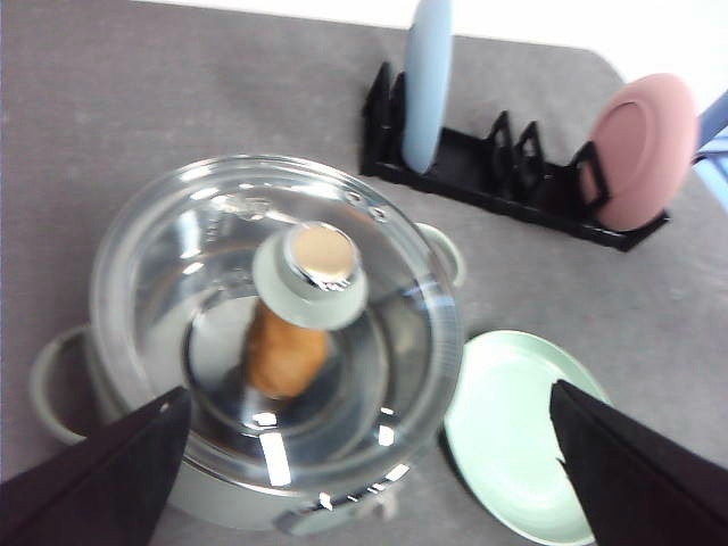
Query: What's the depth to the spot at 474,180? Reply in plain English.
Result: Roughly 27 in from the viewpoint.
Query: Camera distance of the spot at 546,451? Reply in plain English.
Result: About 20 in.
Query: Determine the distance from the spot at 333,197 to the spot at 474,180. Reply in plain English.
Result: They're about 13 in apart.
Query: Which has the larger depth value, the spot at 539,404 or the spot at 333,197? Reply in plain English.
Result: Probably the spot at 539,404.
